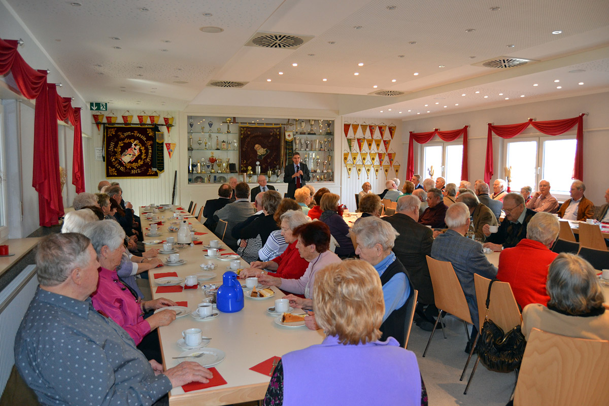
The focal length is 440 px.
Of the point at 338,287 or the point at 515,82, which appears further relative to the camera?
the point at 515,82

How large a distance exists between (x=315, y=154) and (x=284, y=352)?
1161 centimetres

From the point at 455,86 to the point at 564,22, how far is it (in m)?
3.79

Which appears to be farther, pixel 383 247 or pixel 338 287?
pixel 383 247

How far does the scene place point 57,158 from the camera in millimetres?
5109

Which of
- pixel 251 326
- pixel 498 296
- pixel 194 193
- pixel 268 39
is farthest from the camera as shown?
pixel 194 193

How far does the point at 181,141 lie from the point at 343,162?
486cm

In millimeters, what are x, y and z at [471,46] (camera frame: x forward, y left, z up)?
(6109, -2306, 2159)

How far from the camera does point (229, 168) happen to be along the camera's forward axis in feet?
40.8

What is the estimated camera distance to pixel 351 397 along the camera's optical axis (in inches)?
54.7

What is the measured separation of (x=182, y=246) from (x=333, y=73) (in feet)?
15.5

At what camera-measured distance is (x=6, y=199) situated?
452cm

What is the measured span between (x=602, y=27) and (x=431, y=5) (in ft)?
8.04

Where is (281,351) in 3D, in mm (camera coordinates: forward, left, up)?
(2092, 109, -706)

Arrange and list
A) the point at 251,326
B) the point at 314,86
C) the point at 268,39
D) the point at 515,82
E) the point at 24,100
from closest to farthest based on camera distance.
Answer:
the point at 251,326, the point at 24,100, the point at 268,39, the point at 515,82, the point at 314,86

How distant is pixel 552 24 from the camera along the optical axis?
16.8 feet

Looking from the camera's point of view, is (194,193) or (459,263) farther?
(194,193)

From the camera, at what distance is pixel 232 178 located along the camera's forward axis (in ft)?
37.1

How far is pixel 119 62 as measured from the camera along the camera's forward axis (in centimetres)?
620

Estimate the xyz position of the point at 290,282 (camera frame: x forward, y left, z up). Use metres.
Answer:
(3.38, 0.11, -0.61)

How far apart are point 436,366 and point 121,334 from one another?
109 inches

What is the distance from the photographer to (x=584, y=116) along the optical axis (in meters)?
9.13

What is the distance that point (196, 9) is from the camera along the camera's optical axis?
4051 mm
